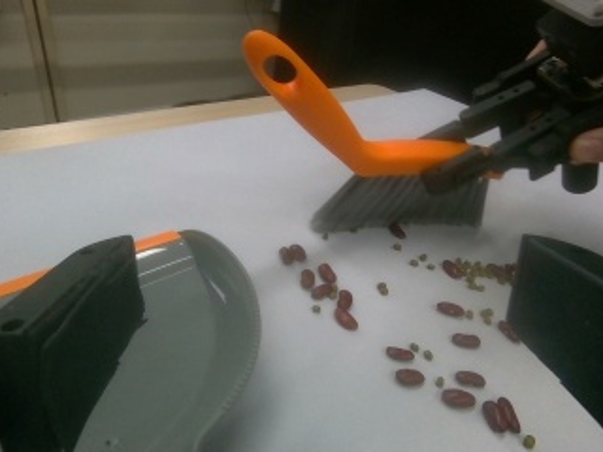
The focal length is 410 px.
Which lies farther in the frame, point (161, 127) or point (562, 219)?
point (161, 127)

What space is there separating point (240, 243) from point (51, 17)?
4.217ft

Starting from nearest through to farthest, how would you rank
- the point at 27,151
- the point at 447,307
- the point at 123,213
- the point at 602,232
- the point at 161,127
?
the point at 447,307 < the point at 123,213 < the point at 27,151 < the point at 602,232 < the point at 161,127

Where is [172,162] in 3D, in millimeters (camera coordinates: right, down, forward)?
(-113, -55, 354)

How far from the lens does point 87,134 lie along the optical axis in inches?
16.41

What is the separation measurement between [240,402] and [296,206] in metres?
0.174

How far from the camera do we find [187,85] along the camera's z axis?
60.35 inches

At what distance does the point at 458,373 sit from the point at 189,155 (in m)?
0.279

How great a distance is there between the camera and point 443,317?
0.818 feet

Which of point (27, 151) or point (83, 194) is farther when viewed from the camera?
point (27, 151)

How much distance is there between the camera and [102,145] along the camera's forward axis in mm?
359

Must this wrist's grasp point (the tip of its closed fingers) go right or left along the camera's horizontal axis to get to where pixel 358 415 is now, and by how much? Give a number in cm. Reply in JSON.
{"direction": "right", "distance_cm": 2.2}

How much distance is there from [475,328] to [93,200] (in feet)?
0.889

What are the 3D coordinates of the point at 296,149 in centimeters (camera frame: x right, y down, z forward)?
(-0.5, -7.7, 41.4)

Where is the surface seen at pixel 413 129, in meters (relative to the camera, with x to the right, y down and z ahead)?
(0.140, -0.122, 0.521)

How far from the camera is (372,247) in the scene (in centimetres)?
29.7

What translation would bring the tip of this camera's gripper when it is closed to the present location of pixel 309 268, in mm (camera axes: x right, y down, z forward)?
(1, 20, 153)

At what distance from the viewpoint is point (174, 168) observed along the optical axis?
34.7cm

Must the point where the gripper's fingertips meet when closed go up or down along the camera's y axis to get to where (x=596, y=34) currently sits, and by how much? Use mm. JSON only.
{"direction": "up", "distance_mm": 106}

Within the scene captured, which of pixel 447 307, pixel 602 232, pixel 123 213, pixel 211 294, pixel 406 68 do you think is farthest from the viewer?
pixel 406 68

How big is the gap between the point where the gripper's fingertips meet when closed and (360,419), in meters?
0.110

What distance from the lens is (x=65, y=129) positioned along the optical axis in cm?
42.0

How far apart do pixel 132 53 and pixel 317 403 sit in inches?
57.76

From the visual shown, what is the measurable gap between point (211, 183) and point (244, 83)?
144.9 cm

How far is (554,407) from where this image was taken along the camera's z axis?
8.19 inches

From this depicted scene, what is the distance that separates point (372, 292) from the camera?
0.257 m

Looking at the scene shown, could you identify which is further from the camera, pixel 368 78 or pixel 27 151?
pixel 368 78
